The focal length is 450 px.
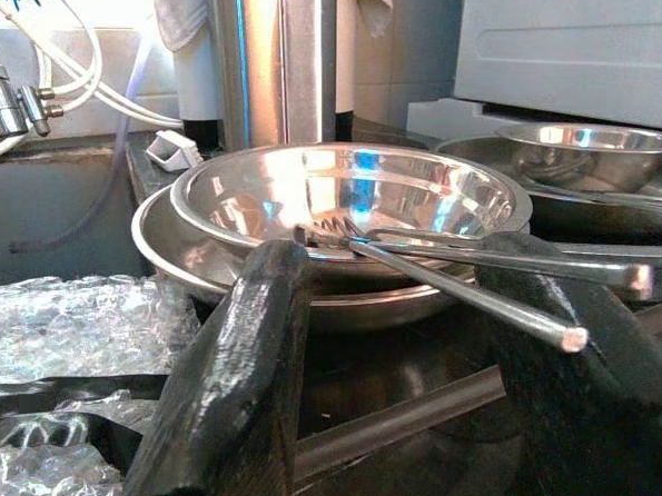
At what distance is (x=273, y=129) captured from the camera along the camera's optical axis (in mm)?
388

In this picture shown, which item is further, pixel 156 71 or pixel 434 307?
pixel 156 71

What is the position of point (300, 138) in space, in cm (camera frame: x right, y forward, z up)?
(-2.8, 39.9, 9.9)

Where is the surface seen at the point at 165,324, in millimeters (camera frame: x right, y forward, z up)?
(-56, 149, -26)

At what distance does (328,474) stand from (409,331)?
62mm

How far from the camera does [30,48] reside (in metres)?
0.49

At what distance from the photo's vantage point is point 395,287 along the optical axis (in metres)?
0.14

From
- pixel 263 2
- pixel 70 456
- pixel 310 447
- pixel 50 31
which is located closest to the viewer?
pixel 70 456

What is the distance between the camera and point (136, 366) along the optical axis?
13.4cm

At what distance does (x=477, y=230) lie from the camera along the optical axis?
0.613 ft

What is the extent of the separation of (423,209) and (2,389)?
173 mm

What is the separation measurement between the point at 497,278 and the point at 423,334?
0.09 meters

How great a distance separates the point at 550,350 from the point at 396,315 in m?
0.09

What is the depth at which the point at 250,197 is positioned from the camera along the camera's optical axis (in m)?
0.22

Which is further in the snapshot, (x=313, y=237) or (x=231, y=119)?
(x=231, y=119)

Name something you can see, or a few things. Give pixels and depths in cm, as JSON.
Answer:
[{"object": "bowl", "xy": [345, 202], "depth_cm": 22.7}]

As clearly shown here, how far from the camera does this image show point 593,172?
29.4cm

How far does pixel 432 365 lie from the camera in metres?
0.16
